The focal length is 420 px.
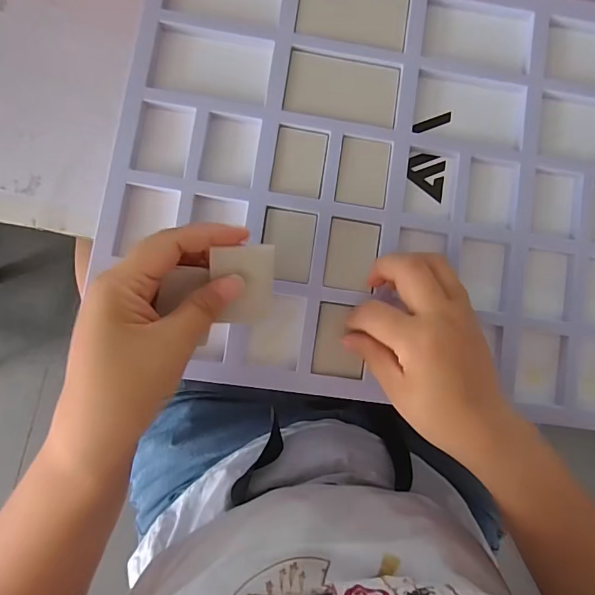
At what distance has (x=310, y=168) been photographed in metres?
0.320

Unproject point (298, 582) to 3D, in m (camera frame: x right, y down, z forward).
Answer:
(0.002, 0.162, 0.250)

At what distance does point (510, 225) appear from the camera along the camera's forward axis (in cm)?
31.8

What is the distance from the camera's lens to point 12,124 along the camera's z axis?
1.289 ft

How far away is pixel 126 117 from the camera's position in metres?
0.316

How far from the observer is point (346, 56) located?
32.9 cm

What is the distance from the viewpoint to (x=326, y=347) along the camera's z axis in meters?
0.318

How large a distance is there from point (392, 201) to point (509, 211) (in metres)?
0.095

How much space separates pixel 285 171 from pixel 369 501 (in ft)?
0.825

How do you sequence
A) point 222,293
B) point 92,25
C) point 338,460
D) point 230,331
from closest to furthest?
point 222,293 < point 230,331 < point 338,460 < point 92,25

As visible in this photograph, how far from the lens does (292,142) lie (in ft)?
1.051

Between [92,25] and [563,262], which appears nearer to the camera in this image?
[563,262]

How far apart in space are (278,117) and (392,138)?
9.1 cm

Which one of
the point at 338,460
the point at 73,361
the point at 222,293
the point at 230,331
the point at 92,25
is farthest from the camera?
the point at 92,25

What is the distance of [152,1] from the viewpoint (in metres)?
0.324

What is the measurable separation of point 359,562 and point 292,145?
0.285 metres

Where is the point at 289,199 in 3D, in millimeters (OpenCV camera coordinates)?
(-6, -75, 318)

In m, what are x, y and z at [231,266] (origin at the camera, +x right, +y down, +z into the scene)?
(-0.038, -0.019, 0.253)

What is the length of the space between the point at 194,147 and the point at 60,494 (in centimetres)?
23.3

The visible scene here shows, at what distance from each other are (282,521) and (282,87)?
0.313 metres

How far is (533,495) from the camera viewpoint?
0.266 metres

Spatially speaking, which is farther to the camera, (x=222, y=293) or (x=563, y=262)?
(x=563, y=262)
